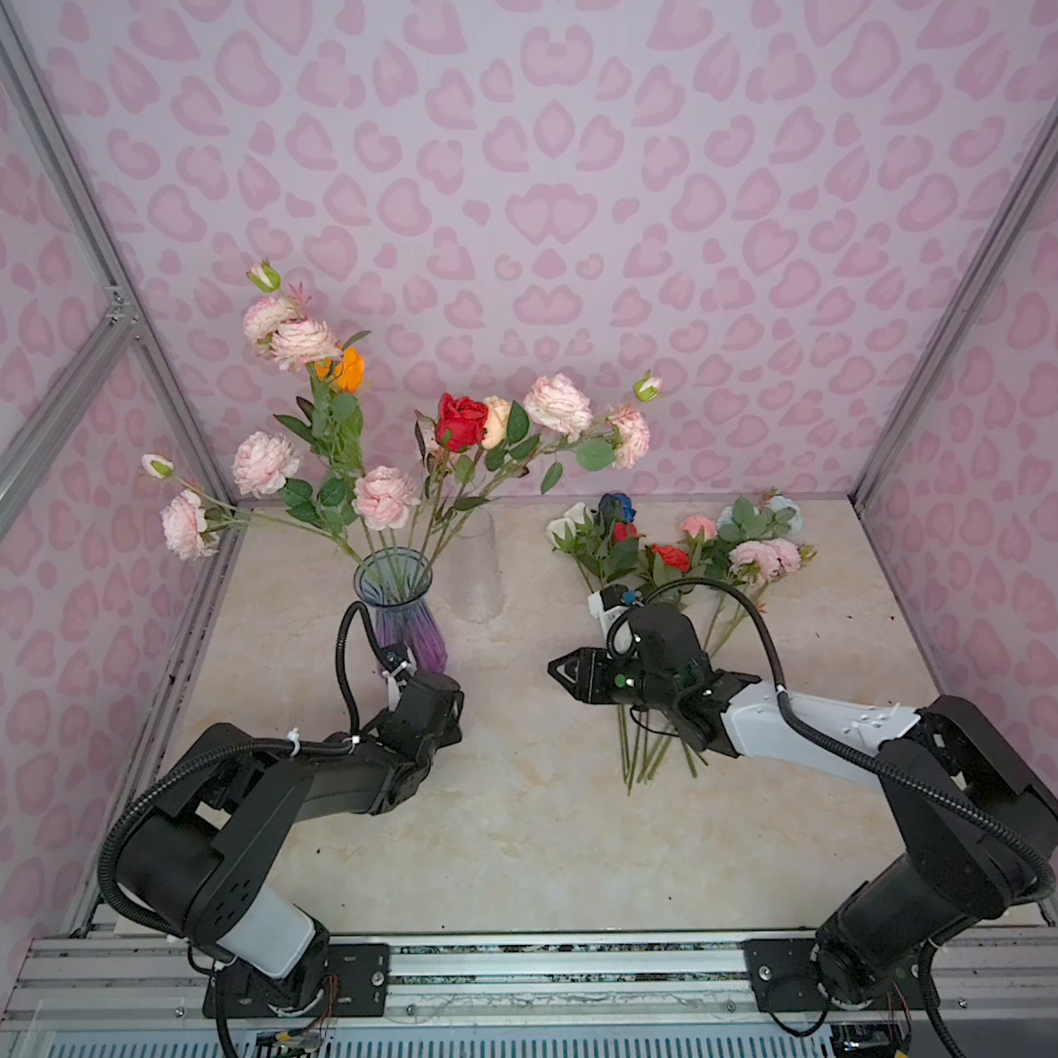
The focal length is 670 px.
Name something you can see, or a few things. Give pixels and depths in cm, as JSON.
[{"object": "aluminium base rail", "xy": [976, 975], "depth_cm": 75.6}, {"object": "left aluminium frame strut", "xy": [105, 233], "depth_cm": 87.5}, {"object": "diagonal aluminium frame strut", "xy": [110, 342], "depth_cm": 88.5}]
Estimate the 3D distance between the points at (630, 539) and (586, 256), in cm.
45.0
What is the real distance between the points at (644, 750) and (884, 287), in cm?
74.9
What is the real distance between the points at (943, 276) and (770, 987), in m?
0.96
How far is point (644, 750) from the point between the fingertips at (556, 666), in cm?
17.4
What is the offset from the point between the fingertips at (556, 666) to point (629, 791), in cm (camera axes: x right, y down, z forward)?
9.7, 16.6, -0.3
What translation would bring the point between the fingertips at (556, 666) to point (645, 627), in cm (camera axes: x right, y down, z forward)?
8.3, -7.1, -17.9
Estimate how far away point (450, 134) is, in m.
0.82
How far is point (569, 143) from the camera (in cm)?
83.5
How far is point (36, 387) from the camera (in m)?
0.80
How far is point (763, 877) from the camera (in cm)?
82.4
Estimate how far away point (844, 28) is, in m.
0.75
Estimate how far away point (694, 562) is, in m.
1.10
